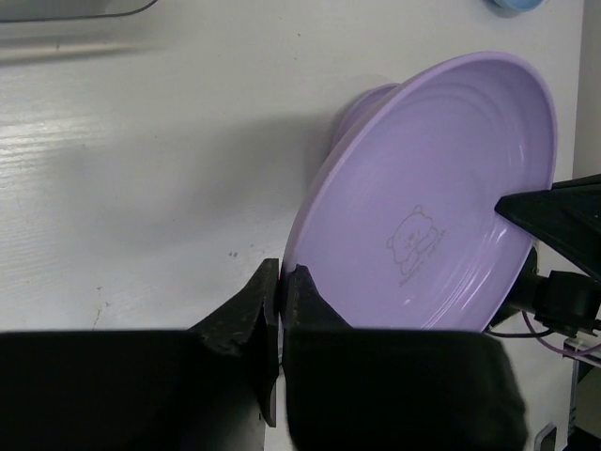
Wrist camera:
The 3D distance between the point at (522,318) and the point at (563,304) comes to 193 millimetres.
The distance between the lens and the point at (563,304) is 515 millimetres.
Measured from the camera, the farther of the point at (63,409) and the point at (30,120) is the point at (30,120).
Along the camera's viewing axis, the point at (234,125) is 336 millimetres out.
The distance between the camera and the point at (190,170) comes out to 321 millimetres.
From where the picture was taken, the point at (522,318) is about 691 millimetres away.
